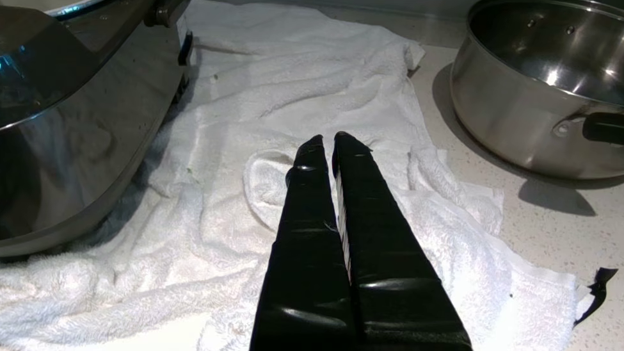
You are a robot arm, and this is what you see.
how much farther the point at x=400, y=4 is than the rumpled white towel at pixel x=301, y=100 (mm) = 182
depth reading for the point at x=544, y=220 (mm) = 383
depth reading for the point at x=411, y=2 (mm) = 646
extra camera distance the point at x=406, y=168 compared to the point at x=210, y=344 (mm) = 157
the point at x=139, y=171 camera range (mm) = 370
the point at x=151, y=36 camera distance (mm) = 329
